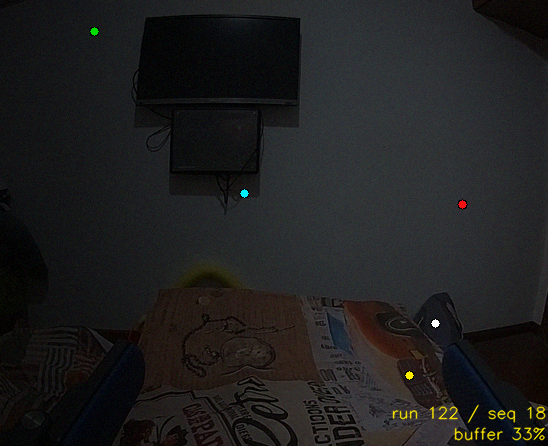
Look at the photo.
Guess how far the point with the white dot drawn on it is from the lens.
Estimated at 1.63 m.
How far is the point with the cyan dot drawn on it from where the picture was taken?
It's 1.65 m away.
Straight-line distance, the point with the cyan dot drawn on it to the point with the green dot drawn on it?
About 1.16 m, straight-line.
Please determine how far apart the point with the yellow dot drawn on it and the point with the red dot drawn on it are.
About 1.34 m.
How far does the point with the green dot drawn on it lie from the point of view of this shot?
It's 1.47 m away.
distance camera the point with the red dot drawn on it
Close to 1.76 m.
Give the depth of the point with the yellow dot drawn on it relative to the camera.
Roughly 0.73 m from the viewpoint.
